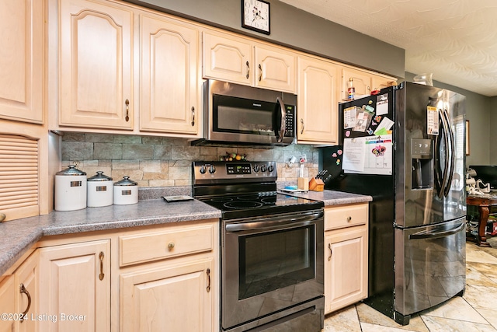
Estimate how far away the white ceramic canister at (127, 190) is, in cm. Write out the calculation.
Endpoints: (125, 175), (125, 205)
True size ≈ 19.1 cm
Size in pixels = 205 - 175 = 30 px
Focal length ≈ 250 px
Distance = focal length × true size / size in pixels = 250 × 19.1 / 30 = 159.2 cm
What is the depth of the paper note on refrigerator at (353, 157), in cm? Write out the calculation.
Endpoints: (355, 137), (353, 173)
True size ≈ 31.2 cm
Size in pixels = √((355 - 353)² + (173 - 137)²) = 36 px
Distance = focal length × true size / size in pixels = 250 × 31.2 / 36 = 216.7 cm
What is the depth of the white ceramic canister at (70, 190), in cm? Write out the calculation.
Endpoints: (70, 165), (70, 210)
True size ≈ 26.3 cm
Size in pixels = 210 - 165 = 45 px
Distance = focal length × true size / size in pixels = 250 × 26.3 / 45 = 146.1 cm
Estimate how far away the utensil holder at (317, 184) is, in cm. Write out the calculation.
Endpoints: (308, 184), (324, 184)
True size ≈ 15.0 cm
Size in pixels = 324 - 308 = 16 px
Distance = focal length × true size / size in pixels = 250 × 15.0 / 16 = 234.4 cm
